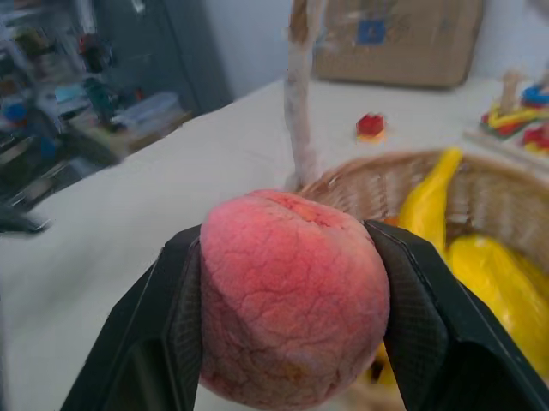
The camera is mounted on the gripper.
Find the depth of point column 375, row 189. Measure in cm. Roughly is fine. Tell me briefly. -> Roughly 30 centimetres from the viewpoint.
Is there a peach in this image? -> Yep
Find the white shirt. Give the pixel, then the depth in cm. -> I can't answer that: there isn't a white shirt in the photo.
